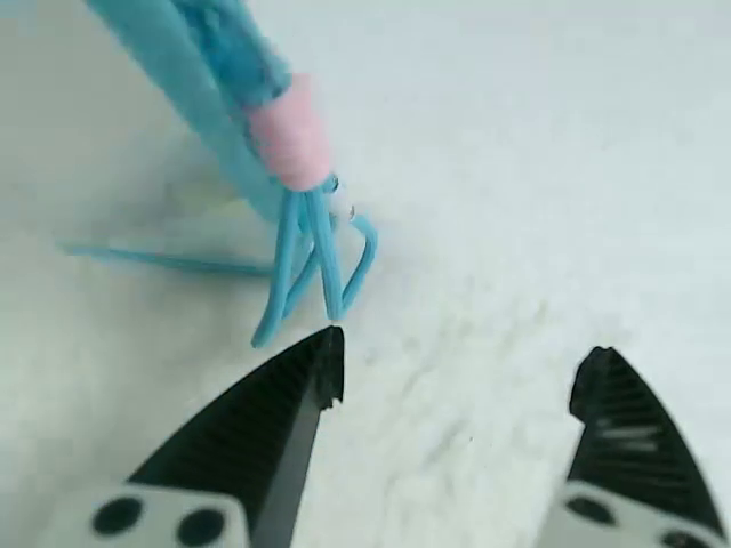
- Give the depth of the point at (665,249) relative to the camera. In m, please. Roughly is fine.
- 0.25m
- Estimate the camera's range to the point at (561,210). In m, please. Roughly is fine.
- 0.26m
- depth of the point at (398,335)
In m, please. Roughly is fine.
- 0.23m
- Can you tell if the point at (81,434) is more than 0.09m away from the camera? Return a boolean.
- true
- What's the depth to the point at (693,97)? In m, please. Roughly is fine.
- 0.28m
